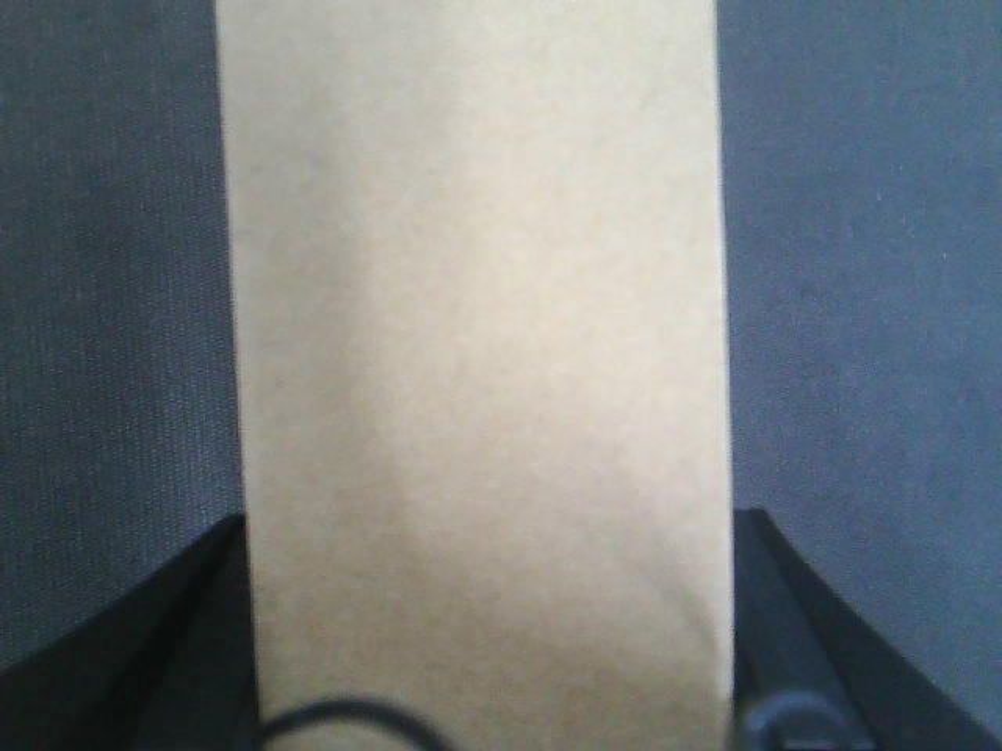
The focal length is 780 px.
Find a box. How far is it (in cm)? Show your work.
Location: (470, 344)
Endpoints: (240, 382), (726, 367)
Size in pixels = √((726 - 240)² + (382 - 367)²) = 486 px
Physical size ≈ 4.9 cm
Depth = focal length × physical size / size in pixels = 780 × 4.9 / 486 = 7.9 cm
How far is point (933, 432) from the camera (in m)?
0.312
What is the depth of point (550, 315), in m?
0.078
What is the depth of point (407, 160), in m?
0.078
